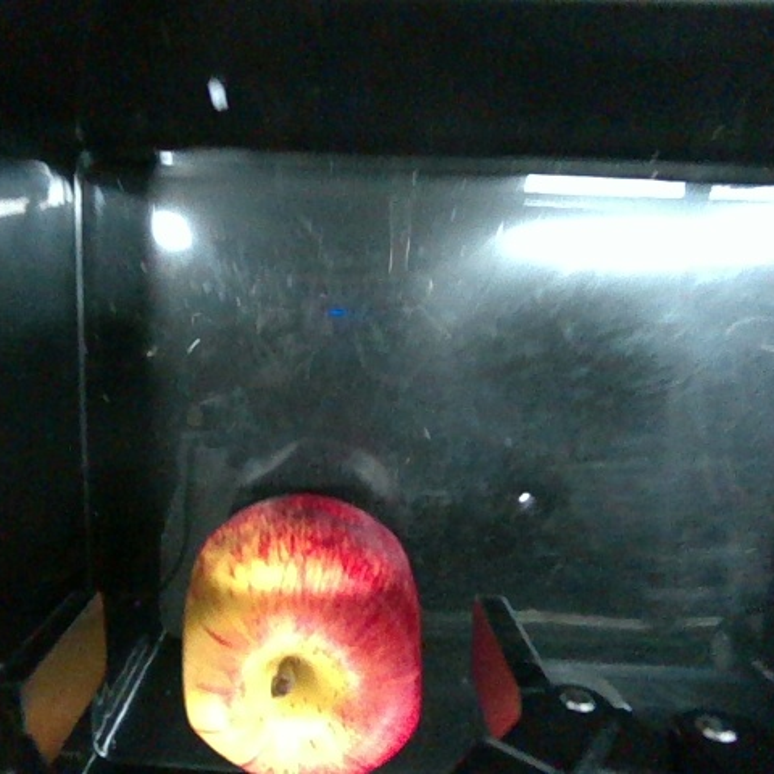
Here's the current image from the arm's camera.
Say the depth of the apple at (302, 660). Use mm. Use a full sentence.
The apple at (302, 660) is at a depth of 149 millimetres.
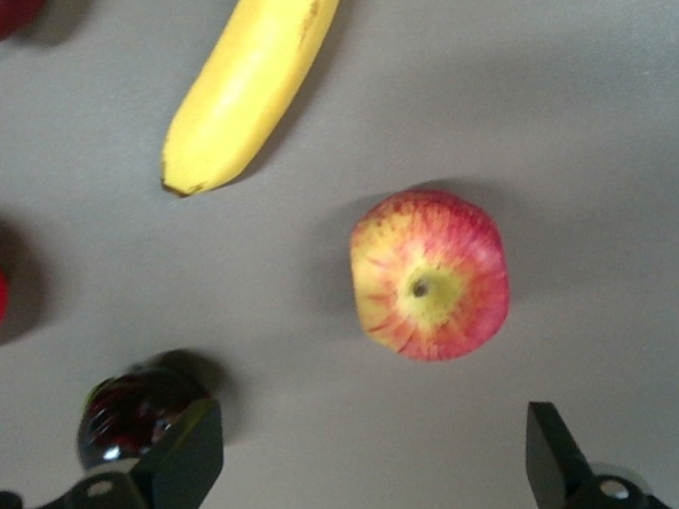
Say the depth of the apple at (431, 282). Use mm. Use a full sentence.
The apple at (431, 282) is at a depth of 207 millimetres.
